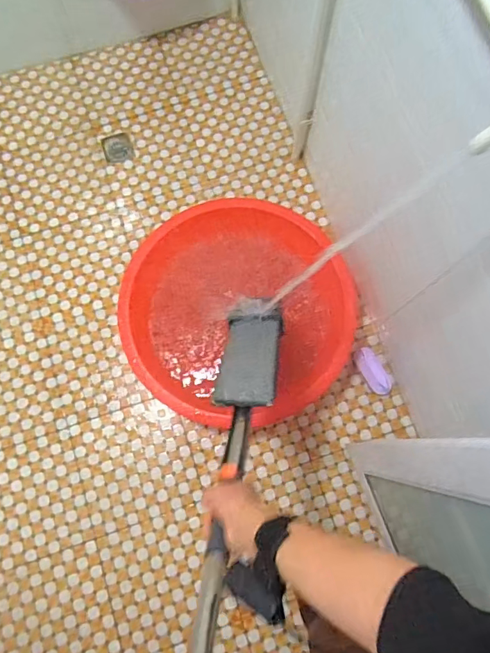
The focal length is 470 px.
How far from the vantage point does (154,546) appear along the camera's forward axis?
4.126 ft

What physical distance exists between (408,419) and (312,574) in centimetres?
97.1

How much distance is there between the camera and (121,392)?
135.9 cm

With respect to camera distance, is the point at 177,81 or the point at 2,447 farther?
the point at 177,81

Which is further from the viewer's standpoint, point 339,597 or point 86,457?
point 86,457

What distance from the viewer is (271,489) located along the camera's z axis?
1288 millimetres

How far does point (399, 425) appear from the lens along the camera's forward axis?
4.403 ft

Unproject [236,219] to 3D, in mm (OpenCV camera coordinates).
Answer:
(-25, -307, 1345)

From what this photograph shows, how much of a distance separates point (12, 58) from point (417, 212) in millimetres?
1516

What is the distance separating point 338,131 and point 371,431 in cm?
81.6

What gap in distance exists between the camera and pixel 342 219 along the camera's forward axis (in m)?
1.415

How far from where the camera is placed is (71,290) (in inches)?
56.17

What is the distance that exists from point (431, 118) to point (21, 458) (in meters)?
1.287

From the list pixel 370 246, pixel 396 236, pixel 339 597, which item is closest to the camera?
pixel 339 597

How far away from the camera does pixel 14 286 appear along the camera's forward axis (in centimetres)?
145.0

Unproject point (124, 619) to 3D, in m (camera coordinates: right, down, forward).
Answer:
(-0.312, 0.760, 1.221)

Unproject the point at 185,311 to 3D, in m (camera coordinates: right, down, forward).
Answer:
(-0.174, -0.044, 1.378)

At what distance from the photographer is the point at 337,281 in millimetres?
1289

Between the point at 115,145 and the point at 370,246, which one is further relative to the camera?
the point at 115,145

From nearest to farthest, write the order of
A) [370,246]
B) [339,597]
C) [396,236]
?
[339,597] < [396,236] < [370,246]

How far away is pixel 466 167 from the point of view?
0.704 m

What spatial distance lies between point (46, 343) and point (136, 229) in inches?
17.45

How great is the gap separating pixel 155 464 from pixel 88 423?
0.736ft
